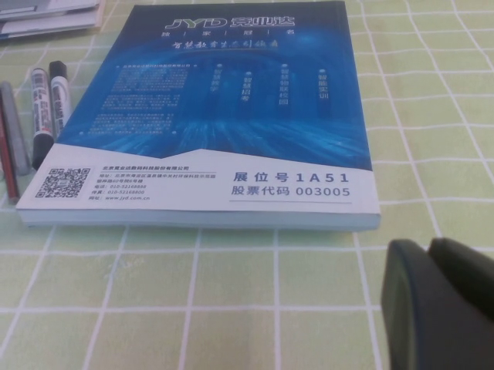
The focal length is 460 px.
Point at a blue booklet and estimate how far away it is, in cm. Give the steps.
Location: (224, 100)
Edges: (70, 116), (363, 116)
Span in the image = 363 - 70 = 293 px
True span ≈ 20.6 cm
Depth = focal length * true span / span in the image = 460 * 20.6 / 293 = 32.3 cm
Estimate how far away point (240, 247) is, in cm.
27.8
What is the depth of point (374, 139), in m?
0.34
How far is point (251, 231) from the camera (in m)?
0.28
